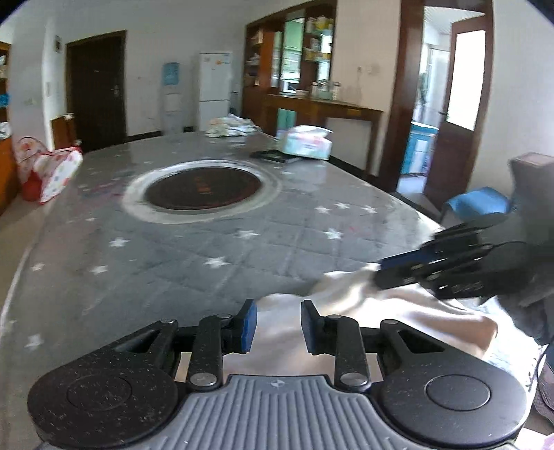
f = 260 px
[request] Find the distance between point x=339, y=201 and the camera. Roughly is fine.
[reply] Its depth is about 17 in.
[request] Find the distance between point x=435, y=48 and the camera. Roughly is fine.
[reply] Its depth is about 89 in.
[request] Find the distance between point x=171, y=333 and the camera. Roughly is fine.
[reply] Its depth is about 3 in.
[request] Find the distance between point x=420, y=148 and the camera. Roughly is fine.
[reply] Its depth is about 100 in.
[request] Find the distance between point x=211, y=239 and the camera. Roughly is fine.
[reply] Its depth is about 13 in.
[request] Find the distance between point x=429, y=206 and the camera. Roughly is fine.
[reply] Its depth is about 84 in.
